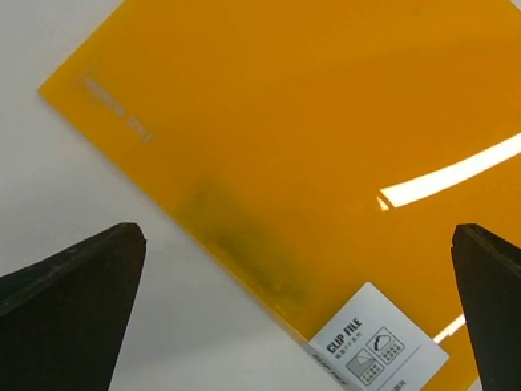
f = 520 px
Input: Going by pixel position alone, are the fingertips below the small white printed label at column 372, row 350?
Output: no
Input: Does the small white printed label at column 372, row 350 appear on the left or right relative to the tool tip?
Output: right
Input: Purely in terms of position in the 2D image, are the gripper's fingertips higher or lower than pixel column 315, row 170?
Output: lower
